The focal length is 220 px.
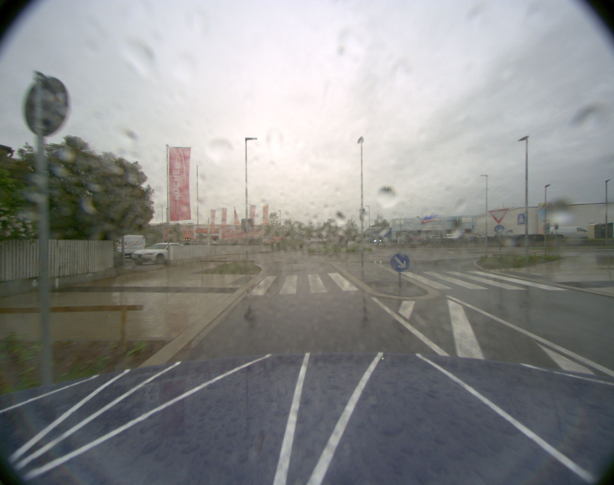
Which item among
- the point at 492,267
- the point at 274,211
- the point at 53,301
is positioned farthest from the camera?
the point at 274,211

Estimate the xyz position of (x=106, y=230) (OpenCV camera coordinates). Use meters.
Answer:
(-8.31, -0.61, 8.87)

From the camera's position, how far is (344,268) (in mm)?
12634

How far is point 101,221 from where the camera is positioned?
886cm

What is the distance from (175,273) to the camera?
11.8 m

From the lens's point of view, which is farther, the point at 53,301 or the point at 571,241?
the point at 571,241

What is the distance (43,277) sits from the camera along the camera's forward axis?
22.9ft

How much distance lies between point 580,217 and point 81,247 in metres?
67.3

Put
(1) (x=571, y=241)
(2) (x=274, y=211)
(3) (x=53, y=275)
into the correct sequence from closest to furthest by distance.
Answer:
(3) (x=53, y=275), (1) (x=571, y=241), (2) (x=274, y=211)

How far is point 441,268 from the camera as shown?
52.7 meters

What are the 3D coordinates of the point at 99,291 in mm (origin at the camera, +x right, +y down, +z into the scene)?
(-6971, 1570, 7207)

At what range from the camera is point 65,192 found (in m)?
8.54

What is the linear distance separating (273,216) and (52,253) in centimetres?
6035

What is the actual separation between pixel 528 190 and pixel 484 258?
19.9 feet

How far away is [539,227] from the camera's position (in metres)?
41.7

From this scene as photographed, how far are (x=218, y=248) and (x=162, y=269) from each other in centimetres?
3793

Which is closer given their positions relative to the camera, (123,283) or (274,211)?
(123,283)

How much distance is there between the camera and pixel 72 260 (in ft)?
25.6

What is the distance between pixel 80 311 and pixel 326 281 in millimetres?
7329

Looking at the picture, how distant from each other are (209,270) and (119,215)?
19.1ft

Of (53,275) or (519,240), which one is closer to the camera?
(53,275)

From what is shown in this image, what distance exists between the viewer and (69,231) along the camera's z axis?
963cm

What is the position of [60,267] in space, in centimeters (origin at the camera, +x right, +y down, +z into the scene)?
(-853, 76, 741)
